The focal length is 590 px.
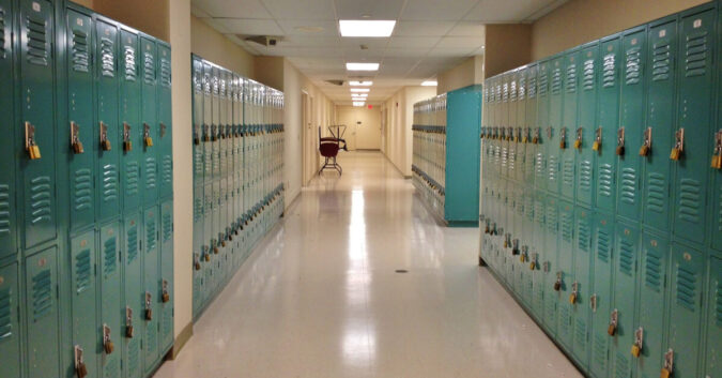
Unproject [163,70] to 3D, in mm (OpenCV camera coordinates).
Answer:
(-1205, -723, 3619)

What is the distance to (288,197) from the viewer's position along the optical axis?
10.9 meters

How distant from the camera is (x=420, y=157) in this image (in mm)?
12633

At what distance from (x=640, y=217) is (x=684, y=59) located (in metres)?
0.77

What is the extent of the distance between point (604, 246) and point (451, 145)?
5.96 m

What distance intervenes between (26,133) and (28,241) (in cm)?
38

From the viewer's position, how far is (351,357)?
12.9 ft

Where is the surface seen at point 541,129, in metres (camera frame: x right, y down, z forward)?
(1.34, -0.44, 4.40)

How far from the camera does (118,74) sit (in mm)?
2938

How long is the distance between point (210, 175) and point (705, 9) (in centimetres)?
369

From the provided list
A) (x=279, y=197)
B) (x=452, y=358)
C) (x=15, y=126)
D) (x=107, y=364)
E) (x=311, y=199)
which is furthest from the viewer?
(x=311, y=199)

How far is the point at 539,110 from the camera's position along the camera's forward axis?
4441mm

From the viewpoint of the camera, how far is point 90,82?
2.60 meters

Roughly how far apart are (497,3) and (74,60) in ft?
13.4

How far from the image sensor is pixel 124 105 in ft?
9.89

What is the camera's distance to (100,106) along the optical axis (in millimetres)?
2701

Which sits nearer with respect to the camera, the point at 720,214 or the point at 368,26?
the point at 720,214

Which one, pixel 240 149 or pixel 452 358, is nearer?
pixel 452 358

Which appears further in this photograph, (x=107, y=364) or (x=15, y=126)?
(x=107, y=364)

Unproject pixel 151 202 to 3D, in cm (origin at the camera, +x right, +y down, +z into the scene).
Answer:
(-121, 8, 343)

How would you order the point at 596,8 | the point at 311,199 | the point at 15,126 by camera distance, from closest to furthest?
the point at 15,126
the point at 596,8
the point at 311,199

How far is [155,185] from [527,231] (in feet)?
9.50

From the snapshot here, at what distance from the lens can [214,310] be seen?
16.0ft
